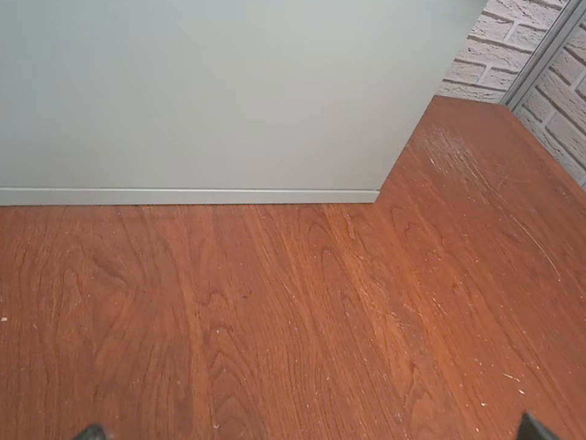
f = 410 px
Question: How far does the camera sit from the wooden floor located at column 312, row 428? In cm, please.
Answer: 34.6

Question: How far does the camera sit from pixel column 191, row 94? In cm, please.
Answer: 36.0

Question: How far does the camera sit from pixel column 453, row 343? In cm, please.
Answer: 44.3

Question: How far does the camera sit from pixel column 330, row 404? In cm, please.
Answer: 36.2

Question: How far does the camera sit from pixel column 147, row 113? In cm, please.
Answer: 36.3

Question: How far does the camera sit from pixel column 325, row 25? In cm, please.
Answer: 34.5

